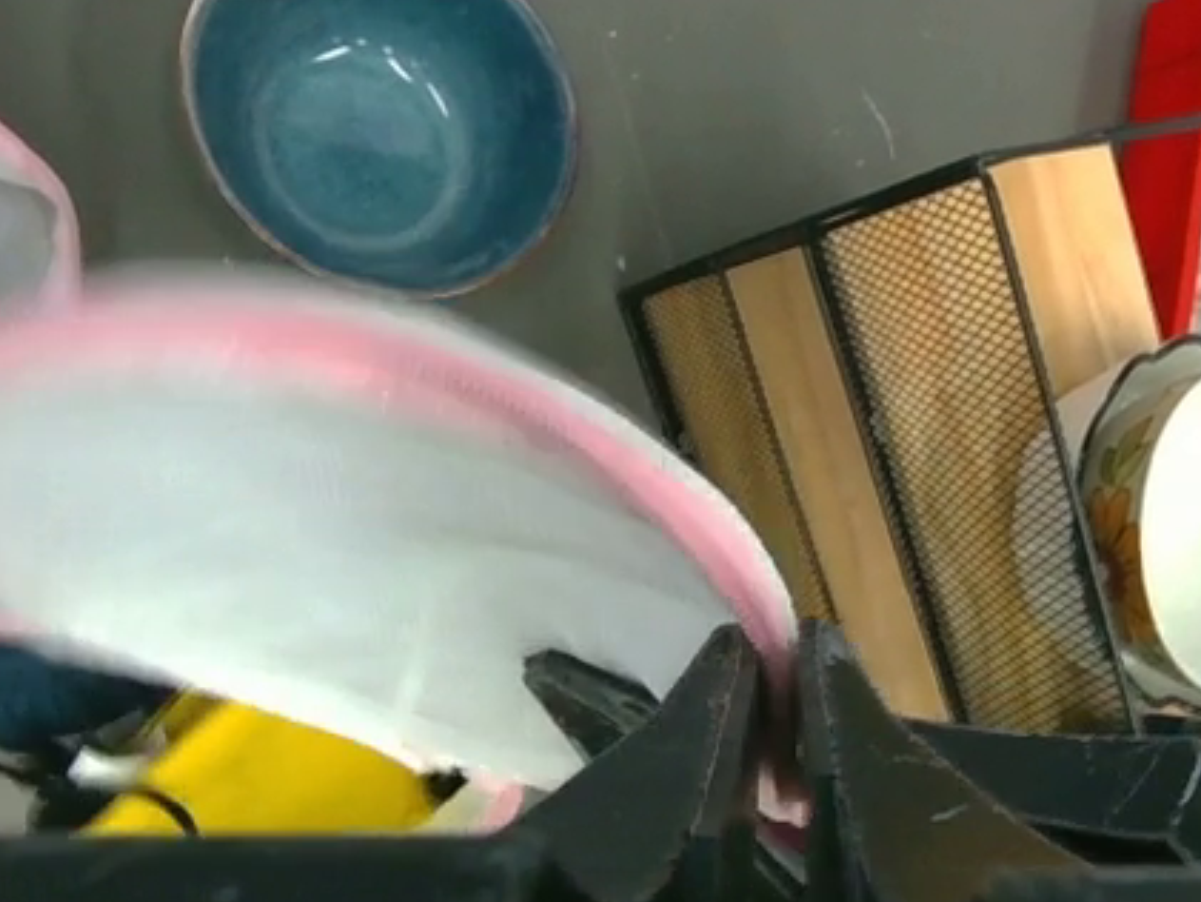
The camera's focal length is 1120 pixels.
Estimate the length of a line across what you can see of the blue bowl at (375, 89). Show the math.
Physical size ≈ 13.8 cm
Edge pixels: (186, 102), (571, 102)
Apparent size = 571 - 186 = 385 px
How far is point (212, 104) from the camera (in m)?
0.387
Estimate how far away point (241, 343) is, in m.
0.160
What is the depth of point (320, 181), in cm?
44.3
